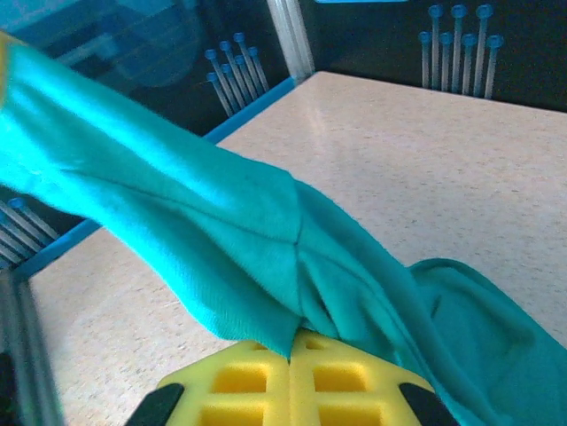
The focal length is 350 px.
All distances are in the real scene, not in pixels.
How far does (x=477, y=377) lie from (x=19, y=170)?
30.2cm

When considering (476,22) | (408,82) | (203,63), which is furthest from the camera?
(203,63)

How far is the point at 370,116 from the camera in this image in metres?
0.598

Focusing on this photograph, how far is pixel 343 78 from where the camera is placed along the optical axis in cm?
72.5

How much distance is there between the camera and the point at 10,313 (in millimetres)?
524

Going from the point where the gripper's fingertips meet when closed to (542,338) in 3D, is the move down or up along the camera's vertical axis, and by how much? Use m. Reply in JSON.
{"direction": "down", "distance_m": 0.060}

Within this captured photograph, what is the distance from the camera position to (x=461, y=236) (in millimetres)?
383

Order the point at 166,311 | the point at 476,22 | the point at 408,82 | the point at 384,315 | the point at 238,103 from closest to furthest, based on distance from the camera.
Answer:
the point at 384,315
the point at 166,311
the point at 476,22
the point at 408,82
the point at 238,103

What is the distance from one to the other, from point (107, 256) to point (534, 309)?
0.564 m

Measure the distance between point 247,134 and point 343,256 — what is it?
629mm

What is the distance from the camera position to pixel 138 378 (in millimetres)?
381

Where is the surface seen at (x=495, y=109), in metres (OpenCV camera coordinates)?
(0.314, -0.159, 0.512)

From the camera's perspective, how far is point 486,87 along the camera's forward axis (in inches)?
20.77

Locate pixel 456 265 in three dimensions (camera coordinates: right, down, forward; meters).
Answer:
(0.171, 0.049, 0.342)

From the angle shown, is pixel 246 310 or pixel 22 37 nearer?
pixel 246 310

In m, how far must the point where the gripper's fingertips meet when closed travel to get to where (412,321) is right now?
0.038

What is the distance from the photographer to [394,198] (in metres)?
0.451

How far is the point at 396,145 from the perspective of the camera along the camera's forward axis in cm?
52.4

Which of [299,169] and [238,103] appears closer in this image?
[299,169]

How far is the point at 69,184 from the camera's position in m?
0.068

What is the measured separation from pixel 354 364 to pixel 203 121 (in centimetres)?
73.7

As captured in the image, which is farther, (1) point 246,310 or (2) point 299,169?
(2) point 299,169

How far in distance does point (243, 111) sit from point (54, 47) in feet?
1.177

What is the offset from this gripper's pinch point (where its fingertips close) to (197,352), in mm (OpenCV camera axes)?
(-98, 116, 289)

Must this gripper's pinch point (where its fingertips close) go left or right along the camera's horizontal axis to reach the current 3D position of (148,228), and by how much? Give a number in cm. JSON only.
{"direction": "left", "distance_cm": 2.9}

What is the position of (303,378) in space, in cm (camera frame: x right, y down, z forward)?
(0.3, 3.0, 6.5)

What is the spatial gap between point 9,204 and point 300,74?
64.7 cm
